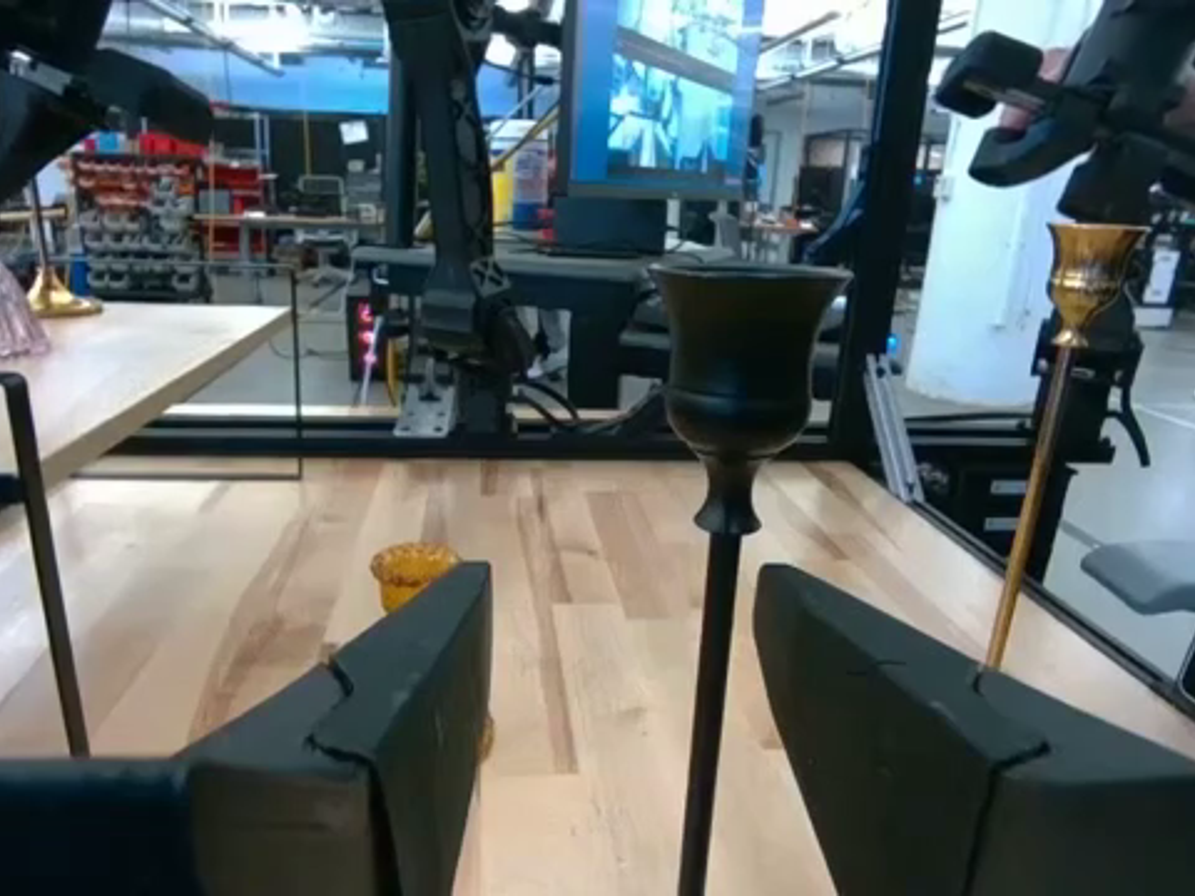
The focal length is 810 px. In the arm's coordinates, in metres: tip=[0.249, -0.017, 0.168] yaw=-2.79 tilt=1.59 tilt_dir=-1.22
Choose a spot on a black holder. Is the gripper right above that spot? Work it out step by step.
Black holder: pixel (740, 474)
Going straight down, the gripper lands: below the picture
Gap right in the picture ≈ 0.022 m
Gap up in the picture ≈ 0.033 m
Picture right, in the arm's axes = (cos(yaw), sin(yaw)) = (cos(-2.79), sin(-2.79)) = (-0.939, -0.344)
Picture up, in the arm's axes = (-sin(yaw), cos(yaw)) = (0.344, -0.939)
Move = gap right × picture right + gap up × picture up = 0.022 × (-0.939, -0.344) + 0.033 × (0.344, -0.939) = (-0.009, -0.039) m
Goal = tip + move = (0.249, -0.017) + (-0.009, -0.039) = (0.240, -0.056) m
Length of the move = √((-0.009)² + (-0.039)²) = 0.040 m
Lined up (within 0.02 m)? 0.040 ≥ 0.02, so no
